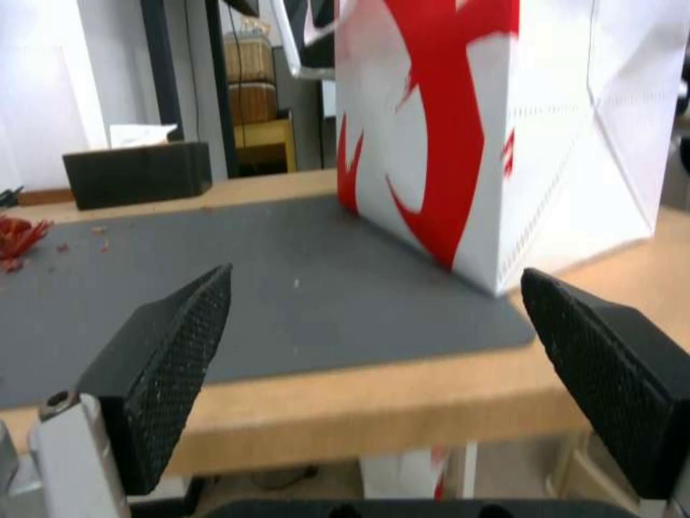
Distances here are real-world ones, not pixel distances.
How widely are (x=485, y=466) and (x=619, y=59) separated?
104.9cm

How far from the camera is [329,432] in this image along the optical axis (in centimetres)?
17.5

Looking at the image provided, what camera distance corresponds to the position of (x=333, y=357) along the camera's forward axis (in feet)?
0.689

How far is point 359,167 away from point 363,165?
1.5 centimetres

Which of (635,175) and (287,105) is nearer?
(635,175)

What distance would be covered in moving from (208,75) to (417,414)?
4.643 ft

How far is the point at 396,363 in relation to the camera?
0.201 m

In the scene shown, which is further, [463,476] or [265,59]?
[265,59]

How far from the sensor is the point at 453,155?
0.262 meters

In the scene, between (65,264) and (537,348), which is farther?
(65,264)

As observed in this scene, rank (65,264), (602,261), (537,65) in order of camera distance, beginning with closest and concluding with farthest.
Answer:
(537,65)
(602,261)
(65,264)

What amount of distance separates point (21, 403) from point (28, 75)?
0.797 m

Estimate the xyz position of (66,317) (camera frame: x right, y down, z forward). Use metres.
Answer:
(-0.228, 0.034, 0.283)

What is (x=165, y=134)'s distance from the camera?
2.171 feet

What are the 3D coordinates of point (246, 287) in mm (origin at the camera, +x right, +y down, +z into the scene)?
(-87, 17, 303)

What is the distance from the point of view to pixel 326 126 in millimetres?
2647

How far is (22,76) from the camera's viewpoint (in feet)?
2.386

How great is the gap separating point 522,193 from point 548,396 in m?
0.109

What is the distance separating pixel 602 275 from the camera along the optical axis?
10.56 inches

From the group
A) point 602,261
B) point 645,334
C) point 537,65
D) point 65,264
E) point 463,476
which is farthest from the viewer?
point 463,476

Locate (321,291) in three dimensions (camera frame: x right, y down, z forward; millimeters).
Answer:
(-20, 18, 283)

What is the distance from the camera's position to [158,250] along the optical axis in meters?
0.403

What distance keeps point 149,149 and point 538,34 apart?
62.6cm
